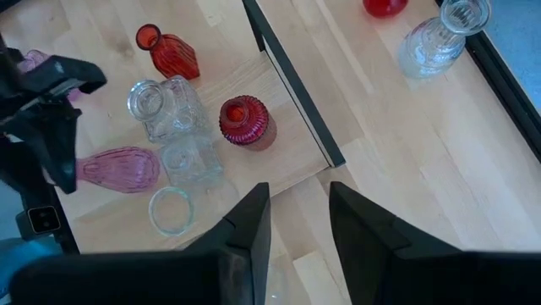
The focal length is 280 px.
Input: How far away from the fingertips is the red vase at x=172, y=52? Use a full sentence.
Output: From the fingertips, the distance to the red vase at x=172, y=52 comes to 36.7cm.
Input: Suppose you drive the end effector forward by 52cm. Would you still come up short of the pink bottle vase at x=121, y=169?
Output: No.
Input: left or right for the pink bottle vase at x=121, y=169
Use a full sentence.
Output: To line up with the pink bottle vase at x=121, y=169, the gripper must shift left.
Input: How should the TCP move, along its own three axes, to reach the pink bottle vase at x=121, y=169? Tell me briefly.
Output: It's 20.3cm left, 9.0cm down and 22.7cm forward.
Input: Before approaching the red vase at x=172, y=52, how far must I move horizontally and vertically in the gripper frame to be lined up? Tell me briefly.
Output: Shift 15.4cm left and 5.0cm up.
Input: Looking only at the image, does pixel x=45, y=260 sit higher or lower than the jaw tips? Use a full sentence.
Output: In the image, pixel x=45, y=260 appears lower than the jaw tips.
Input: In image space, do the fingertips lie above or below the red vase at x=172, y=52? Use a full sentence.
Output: In the picture, the fingertips are below the red vase at x=172, y=52.
